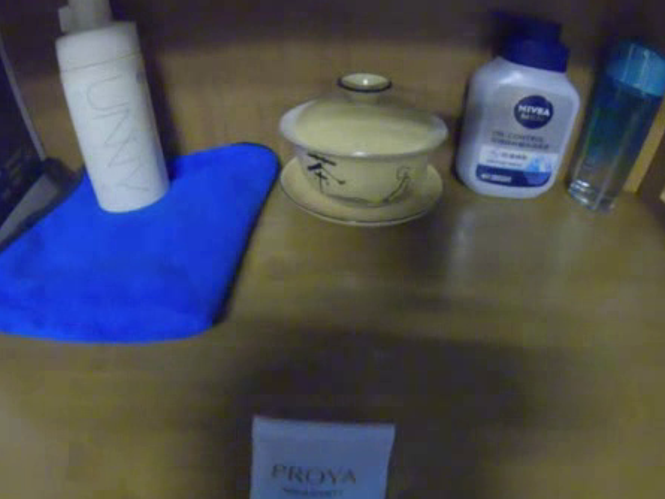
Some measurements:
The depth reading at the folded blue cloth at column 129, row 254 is 218mm.
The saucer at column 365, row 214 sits 243mm from the camera.
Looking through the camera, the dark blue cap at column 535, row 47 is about 211mm away.
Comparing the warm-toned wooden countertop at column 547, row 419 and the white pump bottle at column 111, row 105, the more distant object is the white pump bottle.
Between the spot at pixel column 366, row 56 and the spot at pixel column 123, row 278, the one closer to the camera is the spot at pixel column 123, row 278.
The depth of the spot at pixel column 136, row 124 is 239mm.
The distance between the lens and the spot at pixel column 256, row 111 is 270mm.
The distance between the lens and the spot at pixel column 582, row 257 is 242mm.
